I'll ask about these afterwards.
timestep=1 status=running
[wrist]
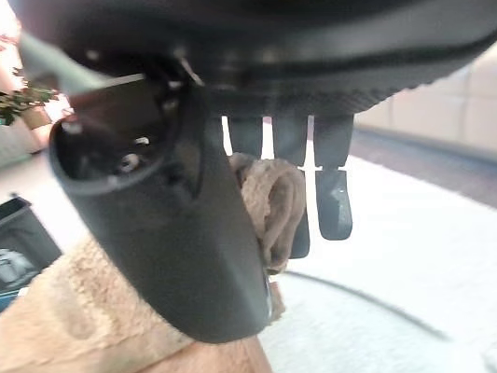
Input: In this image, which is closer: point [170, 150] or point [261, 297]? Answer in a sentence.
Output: Of point [170, 150] and point [261, 297], the one in front from the camera's view is point [170, 150].
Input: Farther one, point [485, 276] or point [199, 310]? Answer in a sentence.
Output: Between point [485, 276] and point [199, 310], the more distant from the lens is point [485, 276].
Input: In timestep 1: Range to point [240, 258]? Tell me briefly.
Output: The distance between the lens and point [240, 258] is 0.076 m.
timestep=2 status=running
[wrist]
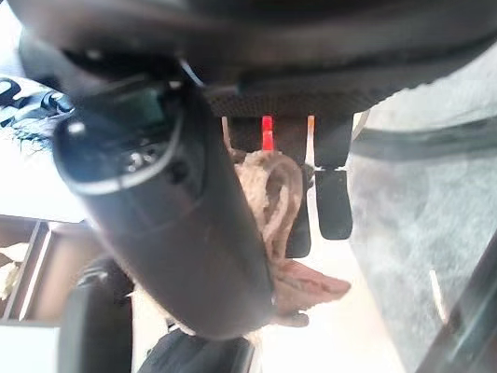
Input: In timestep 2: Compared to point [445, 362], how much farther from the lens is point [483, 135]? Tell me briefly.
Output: The extra depth of point [483, 135] over point [445, 362] is 0.297 m.
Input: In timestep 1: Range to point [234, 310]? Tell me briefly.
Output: The distance from the camera to point [234, 310] is 0.082 m.
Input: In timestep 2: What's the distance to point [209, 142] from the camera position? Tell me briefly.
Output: The camera depth at point [209, 142] is 0.062 m.
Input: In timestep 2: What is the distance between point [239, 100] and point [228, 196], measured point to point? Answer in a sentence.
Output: The real-world distance between point [239, 100] and point [228, 196] is approximately 0.025 m.
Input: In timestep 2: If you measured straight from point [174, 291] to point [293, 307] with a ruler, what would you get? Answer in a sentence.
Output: A straight line from point [174, 291] to point [293, 307] would be 0.062 m long.
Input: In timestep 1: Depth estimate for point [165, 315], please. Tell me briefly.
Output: Point [165, 315] has a depth from the camera of 0.079 m.
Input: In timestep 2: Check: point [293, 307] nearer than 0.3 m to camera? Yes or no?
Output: Yes.
